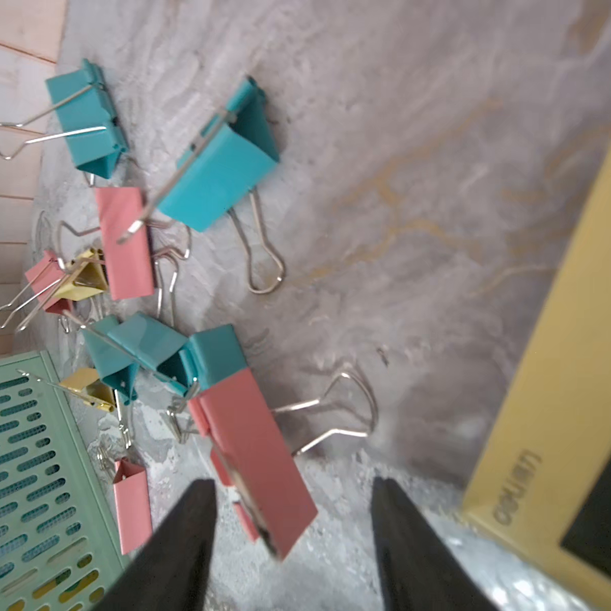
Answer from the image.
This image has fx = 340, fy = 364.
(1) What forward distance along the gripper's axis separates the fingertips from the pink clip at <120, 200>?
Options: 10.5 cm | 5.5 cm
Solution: 10.5 cm
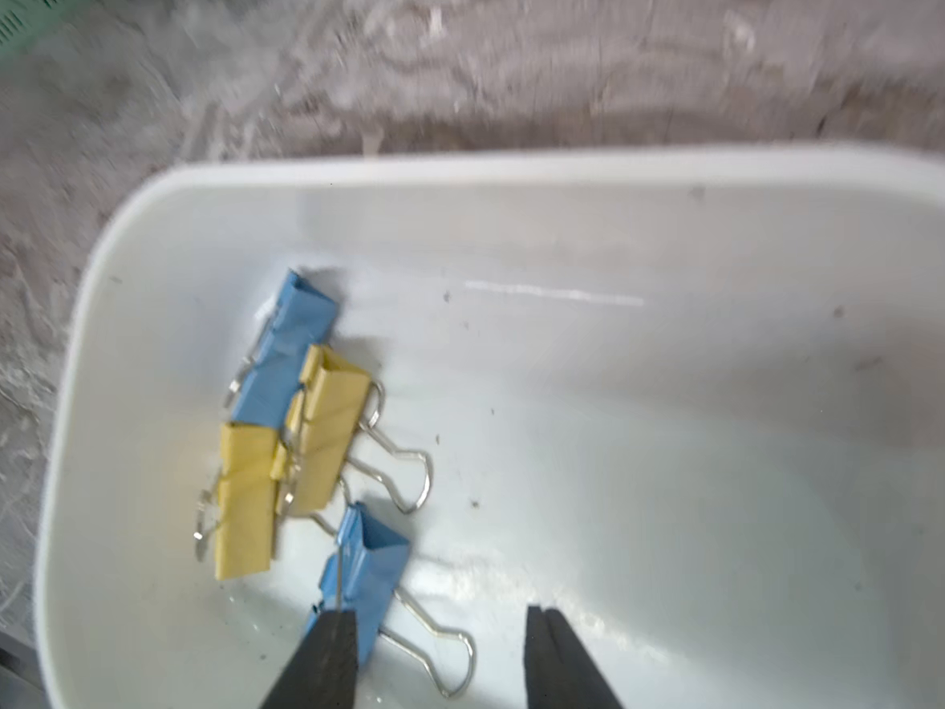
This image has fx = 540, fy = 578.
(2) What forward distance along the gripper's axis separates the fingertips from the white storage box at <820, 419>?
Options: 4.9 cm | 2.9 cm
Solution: 4.9 cm
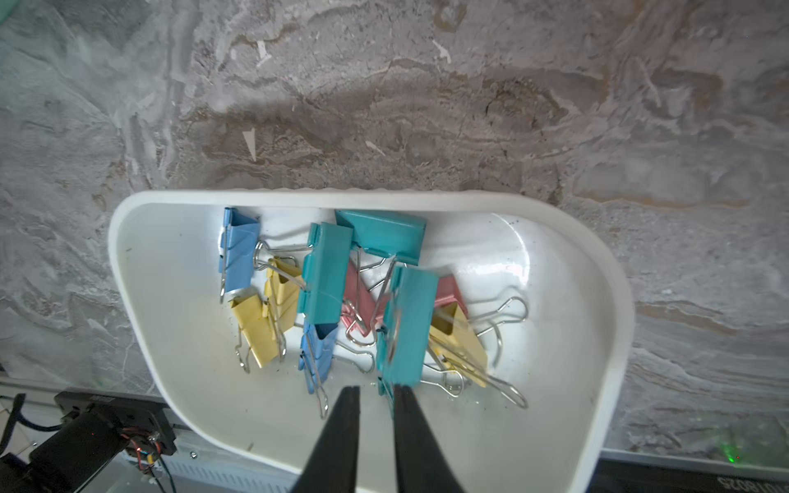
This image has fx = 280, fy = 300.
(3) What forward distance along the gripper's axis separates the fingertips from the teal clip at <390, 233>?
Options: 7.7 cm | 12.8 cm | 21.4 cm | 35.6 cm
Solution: 7.7 cm
